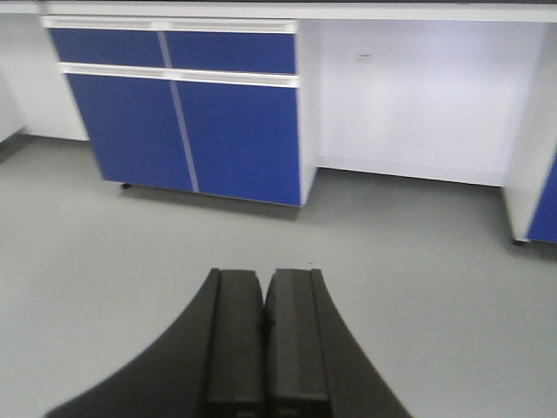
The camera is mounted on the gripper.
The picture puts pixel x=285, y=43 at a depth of 1.08 m.
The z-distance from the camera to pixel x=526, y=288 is 1.23 m.
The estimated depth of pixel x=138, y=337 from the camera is 1.19 m.
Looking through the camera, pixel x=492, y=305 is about 1.20 m away.
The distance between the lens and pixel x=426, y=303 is 1.21 m.
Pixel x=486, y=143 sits 1.41 m from the camera.
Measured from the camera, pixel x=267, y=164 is 1.36 m away.
